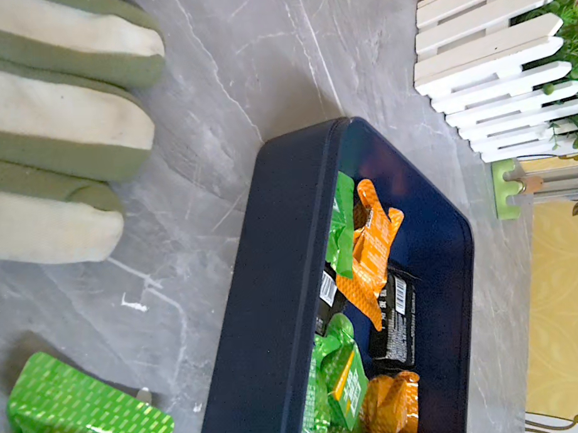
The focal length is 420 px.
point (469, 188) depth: 50.9 cm.
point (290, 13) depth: 28.7 cm.
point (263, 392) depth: 18.7 cm.
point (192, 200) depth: 21.3 cm.
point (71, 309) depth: 16.5 cm.
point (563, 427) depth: 61.7 cm.
